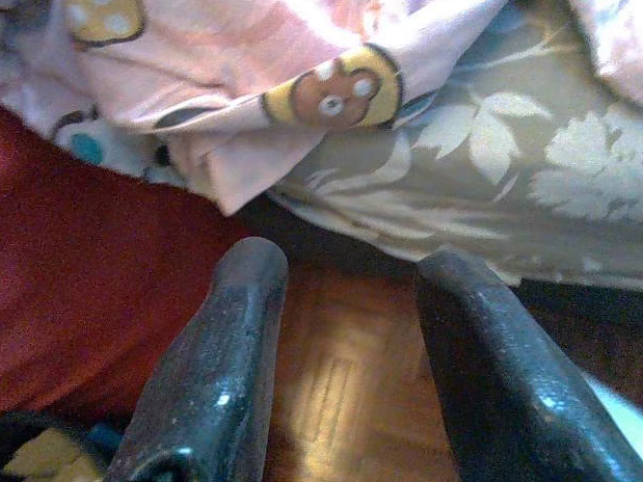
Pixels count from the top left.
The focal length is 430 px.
Prompt: From this vantage point, how far off is the wooden floor at pixel (340, 389)?
Response: 626mm

Prompt: How far is it from pixel (133, 153) over to the wooden floor at pixel (340, 389)?
Response: 448mm

Prompt: Tell me which of pixel (438, 286) and pixel (431, 18) is more distant from the lens.
Response: Pixel (431, 18)

Prompt: Less than 100mm between the lens and pixel (444, 21)?
Response: No

Prompt: please estimate depth for pixel (531, 58)
Response: 253mm

Prompt: How far away does pixel (128, 12) sit from the point where this was shot?
Response: 254mm

Prompt: Which is nearer in depth, pixel (82, 25) or pixel (133, 153)?
Response: Pixel (82, 25)

